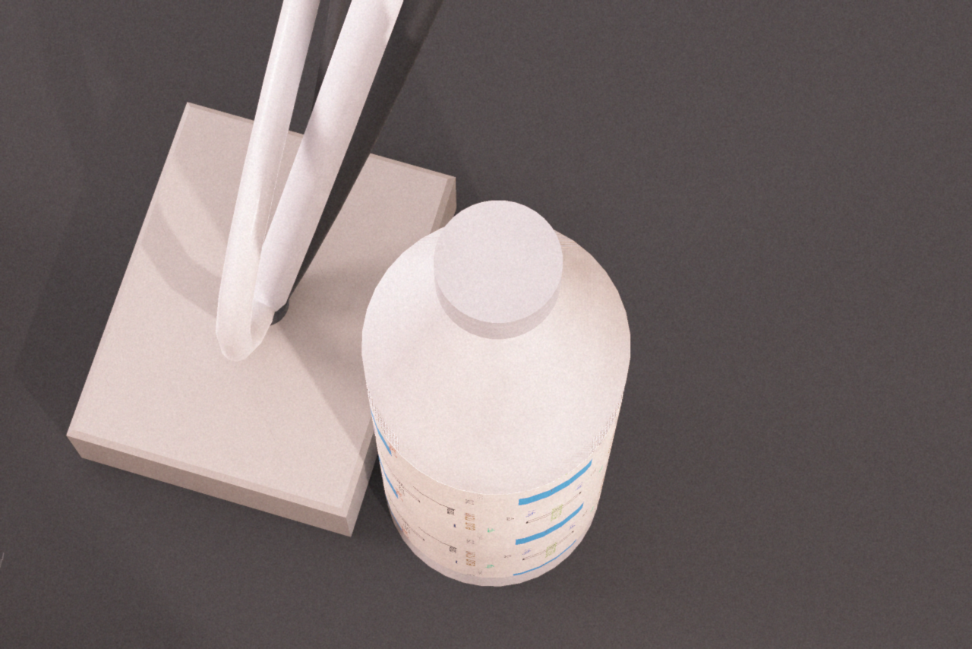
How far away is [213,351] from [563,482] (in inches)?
6.06

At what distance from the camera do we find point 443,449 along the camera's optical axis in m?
0.576

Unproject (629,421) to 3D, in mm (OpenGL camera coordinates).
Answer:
(47, -32, -742)

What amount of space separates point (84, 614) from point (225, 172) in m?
0.148

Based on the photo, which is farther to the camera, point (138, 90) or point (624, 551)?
point (138, 90)

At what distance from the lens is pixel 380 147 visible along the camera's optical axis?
0.770 meters

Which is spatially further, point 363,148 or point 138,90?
point 138,90

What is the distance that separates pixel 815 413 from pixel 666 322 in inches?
2.26

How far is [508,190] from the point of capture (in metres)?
0.766

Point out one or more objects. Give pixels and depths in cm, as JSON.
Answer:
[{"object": "bottle", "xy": [494, 392], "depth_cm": 55.6}]

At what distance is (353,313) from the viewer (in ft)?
2.356

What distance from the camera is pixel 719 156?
0.770 metres

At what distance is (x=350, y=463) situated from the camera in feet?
2.309

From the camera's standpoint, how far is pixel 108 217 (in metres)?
0.762

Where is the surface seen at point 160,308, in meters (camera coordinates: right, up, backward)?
(-0.103, 0.005, -0.718)

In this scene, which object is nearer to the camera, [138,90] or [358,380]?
[358,380]

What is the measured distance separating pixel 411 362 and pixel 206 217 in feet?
0.598

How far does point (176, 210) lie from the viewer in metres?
0.728
